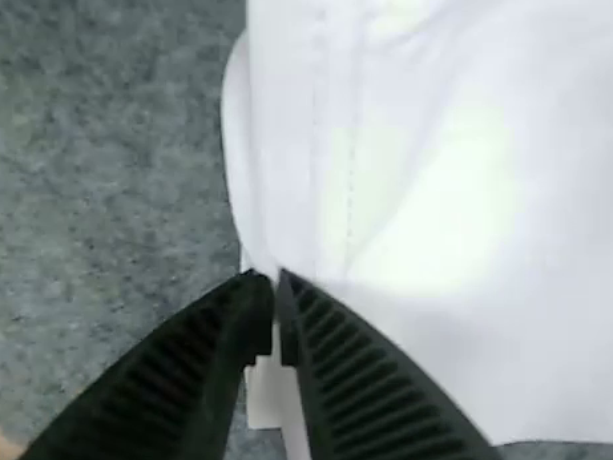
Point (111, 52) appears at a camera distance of 103mm.
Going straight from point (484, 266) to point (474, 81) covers 38mm.
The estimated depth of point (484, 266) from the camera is 124mm.
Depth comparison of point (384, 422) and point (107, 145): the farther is point (107, 145).
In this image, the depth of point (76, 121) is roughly 108mm.
